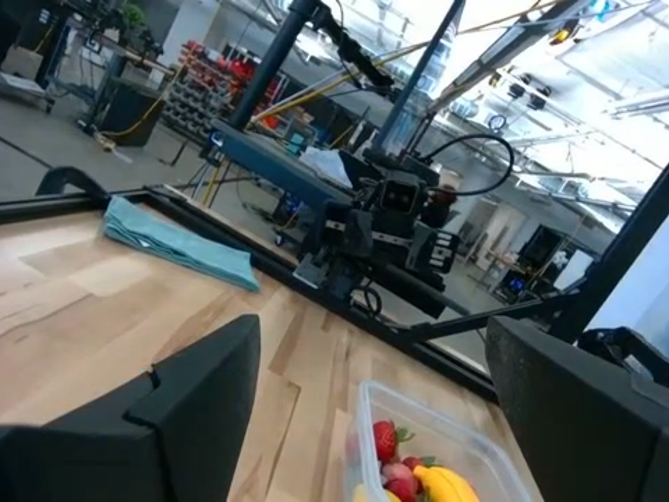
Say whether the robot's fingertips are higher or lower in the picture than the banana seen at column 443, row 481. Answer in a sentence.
The robot's fingertips are higher in the picture.
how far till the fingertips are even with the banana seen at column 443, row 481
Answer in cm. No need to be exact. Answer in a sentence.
To be level with the banana seen at column 443, row 481, the gripper must still advance 16 centimeters.
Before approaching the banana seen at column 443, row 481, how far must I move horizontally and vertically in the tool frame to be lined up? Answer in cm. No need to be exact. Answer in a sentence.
The in-plane displacement from the gripper axis to the banana seen at column 443, row 481 amounts to 7 centimeters right and 21 centimeters down.
